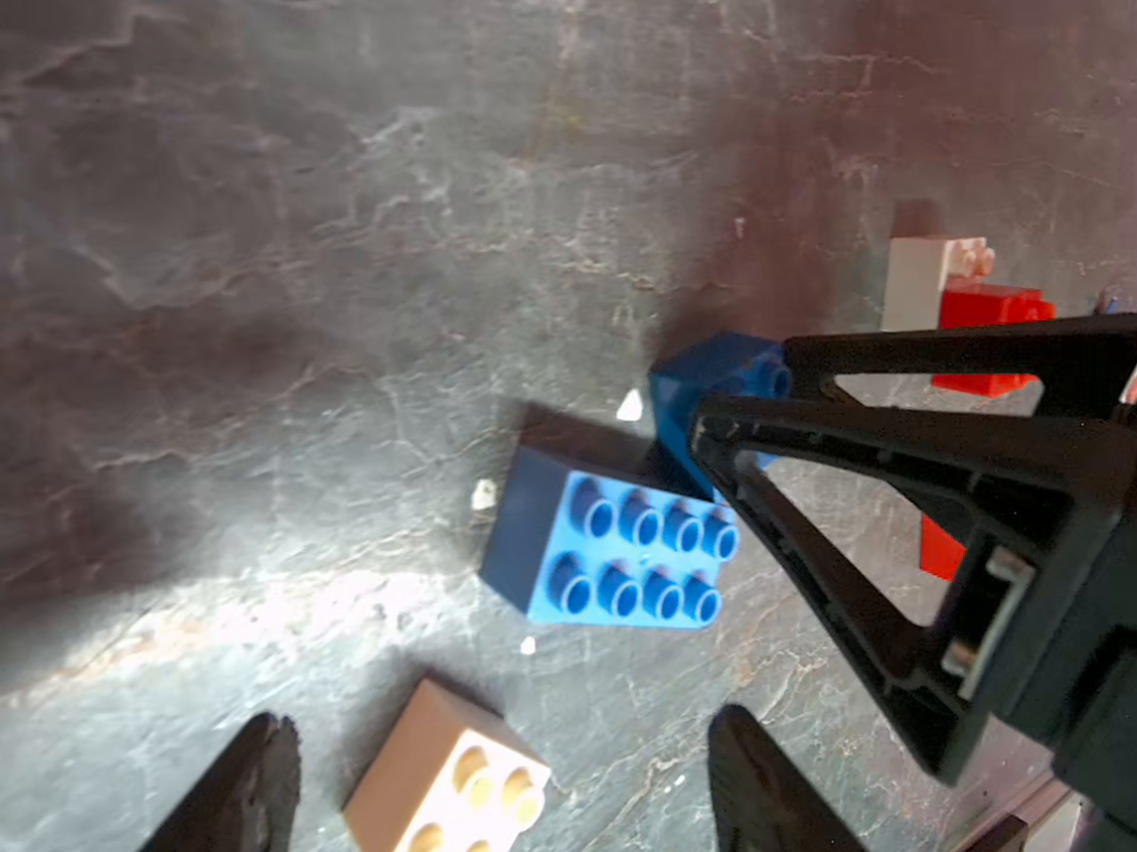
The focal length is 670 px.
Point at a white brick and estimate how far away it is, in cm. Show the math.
Pixel: (451, 793)
Opposite edges: (374, 760), (513, 845)
Apparent size = sqrt((513 - 374)^2 + (845 - 760)^2) = 163 px
Actual size ≈ 3.6 cm
Distance from the camera = focal length * actual size / apparent size = 670 * 3.6 / 163 = 14.8 cm
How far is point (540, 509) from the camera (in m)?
0.147
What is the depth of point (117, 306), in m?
0.106
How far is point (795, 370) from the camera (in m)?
0.193
